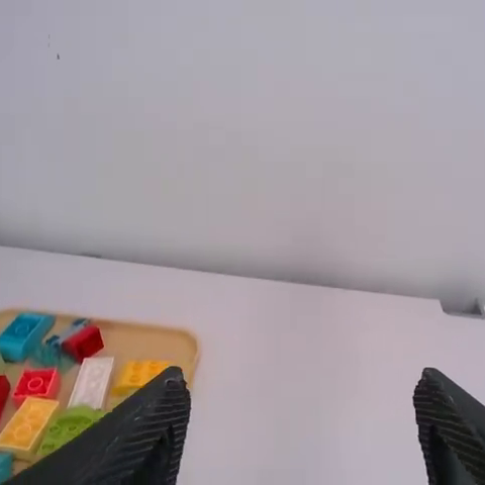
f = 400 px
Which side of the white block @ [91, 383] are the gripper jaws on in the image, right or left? Right.
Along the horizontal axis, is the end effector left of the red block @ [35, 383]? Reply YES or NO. NO.
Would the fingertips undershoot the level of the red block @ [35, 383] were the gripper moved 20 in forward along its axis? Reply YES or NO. NO.
